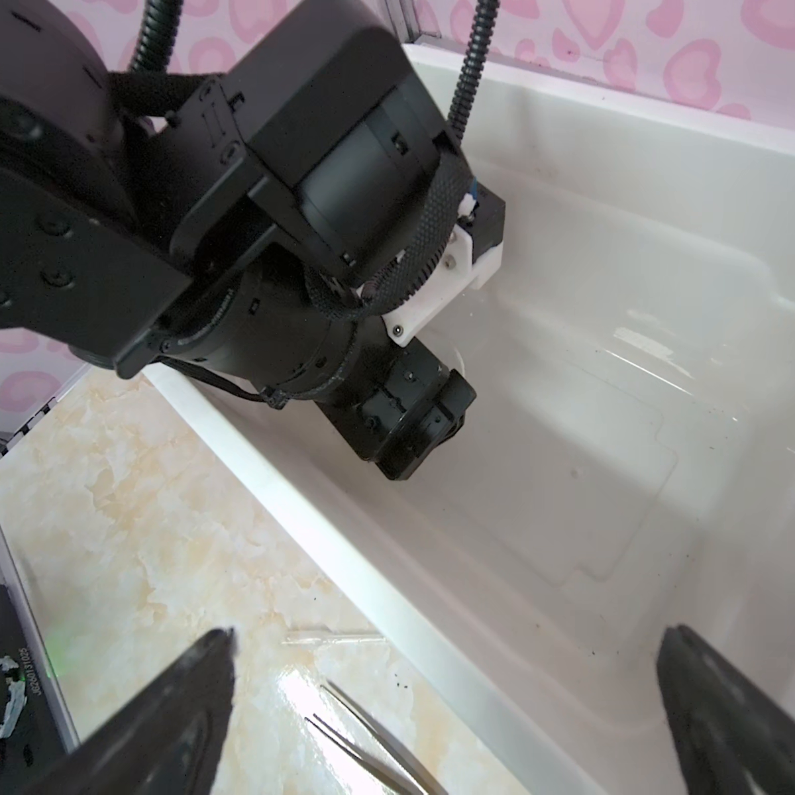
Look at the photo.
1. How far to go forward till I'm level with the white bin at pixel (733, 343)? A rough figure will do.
0.18 meters
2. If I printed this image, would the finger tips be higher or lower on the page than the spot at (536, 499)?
lower
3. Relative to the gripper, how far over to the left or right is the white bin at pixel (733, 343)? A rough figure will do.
right: 0.17 meters
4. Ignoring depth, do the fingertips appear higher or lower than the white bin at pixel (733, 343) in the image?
lower
